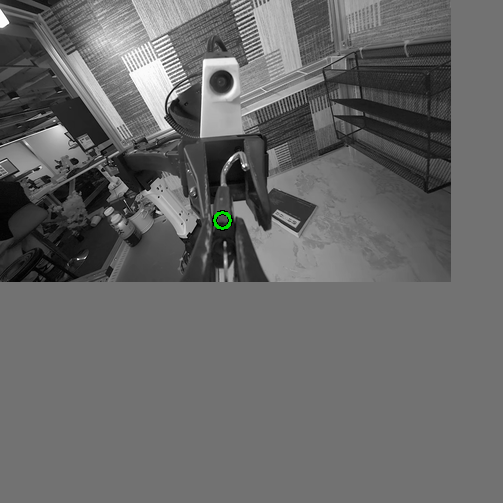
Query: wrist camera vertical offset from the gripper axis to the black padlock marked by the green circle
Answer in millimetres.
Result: 18 millimeters up
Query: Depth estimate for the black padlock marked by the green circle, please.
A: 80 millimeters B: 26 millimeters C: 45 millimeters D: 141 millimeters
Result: A
